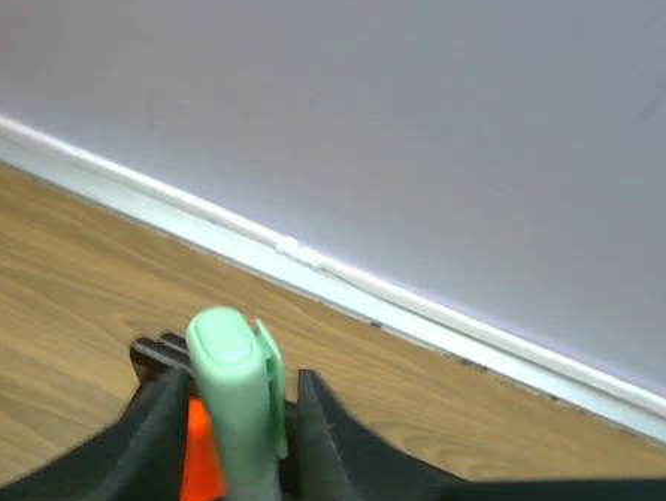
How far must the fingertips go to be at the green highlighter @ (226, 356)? It measures 21 millimetres.
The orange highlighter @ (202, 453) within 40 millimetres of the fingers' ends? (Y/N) Y
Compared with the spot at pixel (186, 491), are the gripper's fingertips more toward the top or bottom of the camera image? The gripper's fingertips are closer to the top edge than the spot at pixel (186, 491).
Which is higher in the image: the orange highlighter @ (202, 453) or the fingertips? In the image, the fingertips appear higher than the orange highlighter @ (202, 453).
